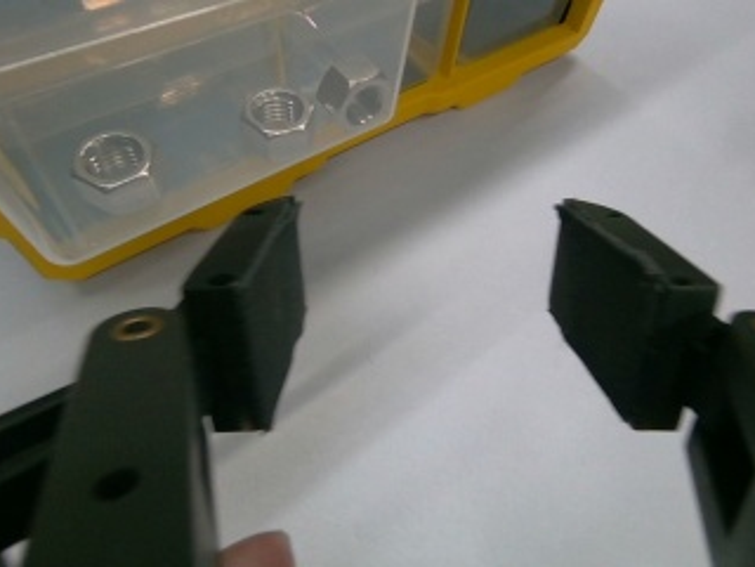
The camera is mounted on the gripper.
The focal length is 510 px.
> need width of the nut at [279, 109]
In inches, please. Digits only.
0.8
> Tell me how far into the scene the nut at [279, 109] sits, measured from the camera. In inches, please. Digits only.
6.1
